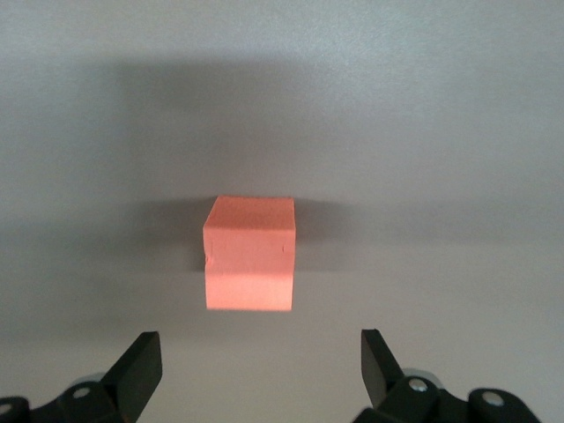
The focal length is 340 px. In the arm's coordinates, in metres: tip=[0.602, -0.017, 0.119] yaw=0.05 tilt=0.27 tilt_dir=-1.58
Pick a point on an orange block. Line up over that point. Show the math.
Orange block: at (249, 233)
Going straight down, the gripper lands at: (268, 265)
Offset right in the image ~ -0.011 m
Offset up in the image ~ 0.023 m
Image right, in the arm's axes = (cos(yaw), sin(yaw)) = (cos(0.05), sin(0.05)) = (0.999, 0.050)
Image up, in the arm's axes = (-sin(yaw), cos(yaw)) = (-0.050, 0.999)
Move = offset right * image right + offset up * image up = -0.011 * (0.999, 0.050) + 0.023 * (-0.050, 0.999) = (-0.012, 0.022) m
Target = tip + move = (0.602, -0.017) + (-0.012, 0.022) = (0.590, 0.005) m
Distance to move = sqrt((-0.012)**2 + 0.022**2) = 0.025 m
Already lined up (within 0.02 m)? 0.025 >= 0.02, so no
